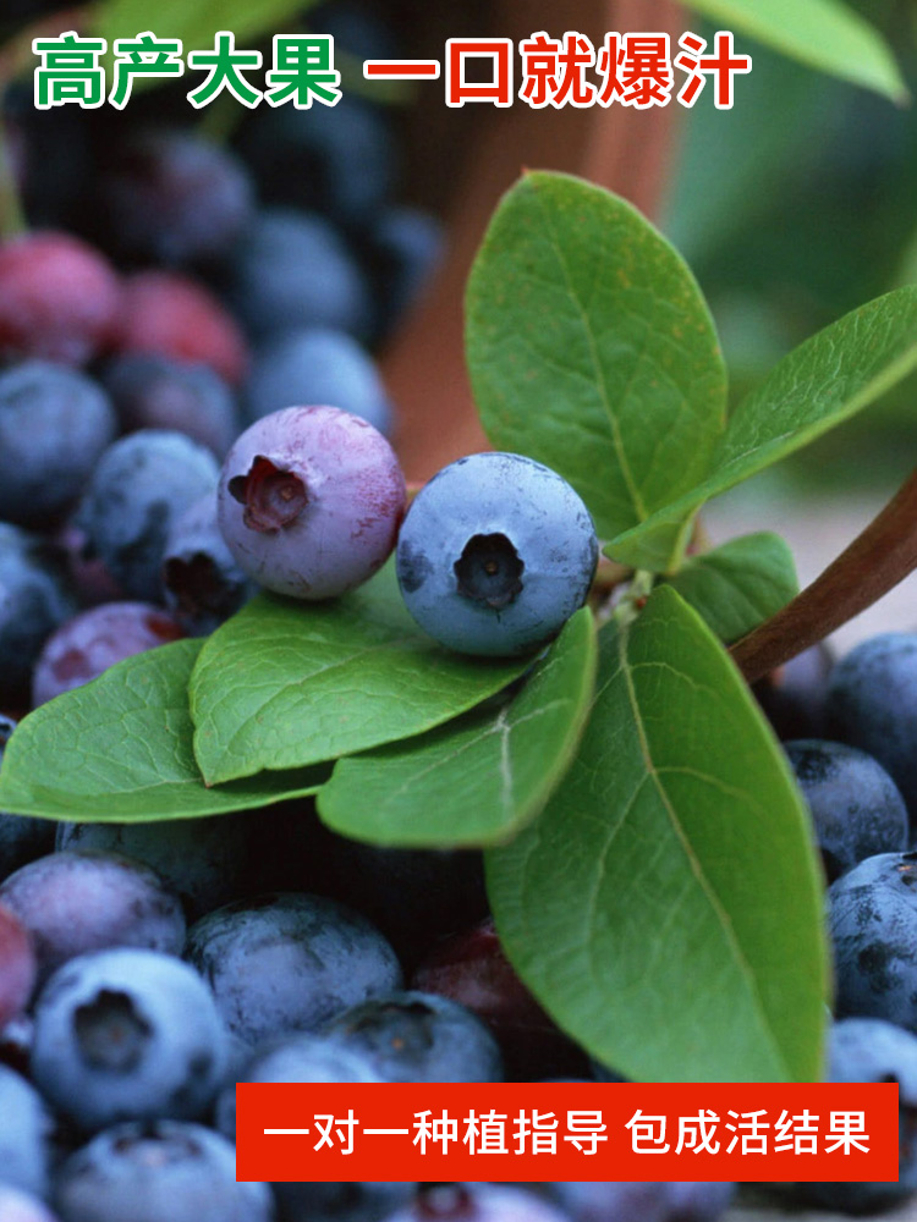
> the green leaf at pixel (x=674, y=875) vs the unripe pink blueberry at pixel (x=312, y=502), which is further away
unripe pink blueberry
> depth of the blueberry at pixel (x=289, y=962)
(Unit: centimeters) Digits only.
14.7
> What is the depth value of the spot at pixel (x=520, y=209)? (Unit: centimeters) Digits only.
17.4
> Estimate how far from the lens the spot at pixel (x=703, y=979) is. (Unit: centimeters) Digits only.
13.3
> How far does the blurred blueberry at pixel (x=143, y=504) lie from the point of view of this shot? (Unit: centimeters) Digits only.
19.2
> Using depth, how far is the unripe pink blueberry at pixel (x=312, y=502) from the blueberry at pixel (x=289, y=962)? (Unit: centimeters) Digits only.
3.6
> distance from camera to the spot at pixel (x=284, y=629)? (Unit: centimeters) Digits only.
16.3
> Let me know the depth of the spot at pixel (x=504, y=537). (Unit: centimeters) Digits only.
15.4
